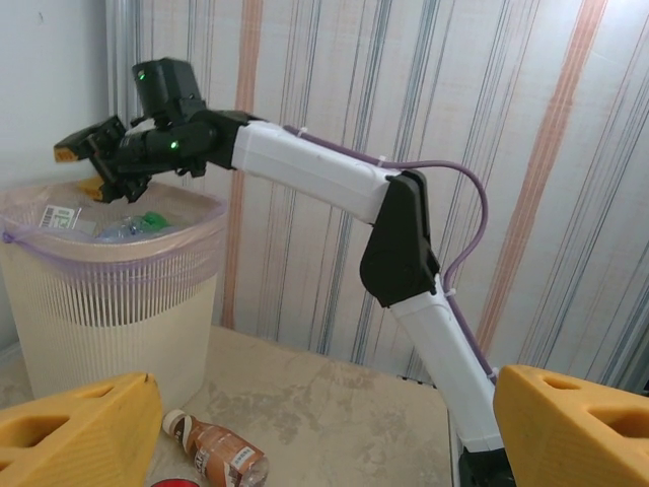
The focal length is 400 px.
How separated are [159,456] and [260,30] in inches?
26.80

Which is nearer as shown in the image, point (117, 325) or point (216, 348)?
point (117, 325)

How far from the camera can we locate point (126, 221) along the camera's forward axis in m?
0.58

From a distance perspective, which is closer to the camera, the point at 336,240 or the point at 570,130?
the point at 570,130

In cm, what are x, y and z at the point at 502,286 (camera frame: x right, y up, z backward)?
(33.1, -8.3, -71.6)

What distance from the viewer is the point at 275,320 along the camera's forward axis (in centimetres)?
85.6

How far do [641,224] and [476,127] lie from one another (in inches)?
12.18

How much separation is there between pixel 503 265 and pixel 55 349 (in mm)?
687

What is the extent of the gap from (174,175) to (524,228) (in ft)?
2.22

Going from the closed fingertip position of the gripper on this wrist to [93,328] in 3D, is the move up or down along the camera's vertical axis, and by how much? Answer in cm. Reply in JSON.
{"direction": "down", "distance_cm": 6.2}

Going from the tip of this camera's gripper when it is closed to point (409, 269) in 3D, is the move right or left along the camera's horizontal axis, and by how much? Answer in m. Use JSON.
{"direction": "right", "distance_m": 0.087}

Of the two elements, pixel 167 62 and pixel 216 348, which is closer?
pixel 167 62

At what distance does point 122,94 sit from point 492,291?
80.2 cm

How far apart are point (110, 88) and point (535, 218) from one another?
2.724 feet

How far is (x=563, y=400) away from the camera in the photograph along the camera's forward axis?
7.1 cm

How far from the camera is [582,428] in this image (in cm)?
6.3

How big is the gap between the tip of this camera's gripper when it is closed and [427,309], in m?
0.34

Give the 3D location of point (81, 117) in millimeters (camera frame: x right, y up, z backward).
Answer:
(-470, 243, -771)

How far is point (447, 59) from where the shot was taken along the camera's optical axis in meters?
0.63

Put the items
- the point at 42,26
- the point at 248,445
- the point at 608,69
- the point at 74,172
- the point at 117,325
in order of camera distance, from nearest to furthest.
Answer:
the point at 117,325 → the point at 248,445 → the point at 608,69 → the point at 42,26 → the point at 74,172

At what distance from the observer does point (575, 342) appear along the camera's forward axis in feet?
2.35

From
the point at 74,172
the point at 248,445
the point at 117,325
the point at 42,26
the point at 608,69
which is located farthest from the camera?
the point at 74,172

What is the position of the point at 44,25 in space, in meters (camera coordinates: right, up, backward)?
(-0.465, 0.361, -0.658)

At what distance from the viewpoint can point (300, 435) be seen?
0.58 m

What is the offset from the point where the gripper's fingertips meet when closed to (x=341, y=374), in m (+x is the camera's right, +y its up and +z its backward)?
(0.037, -0.211, -0.631)

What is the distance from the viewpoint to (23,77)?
646 millimetres

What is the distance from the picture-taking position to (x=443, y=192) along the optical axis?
69.4 cm
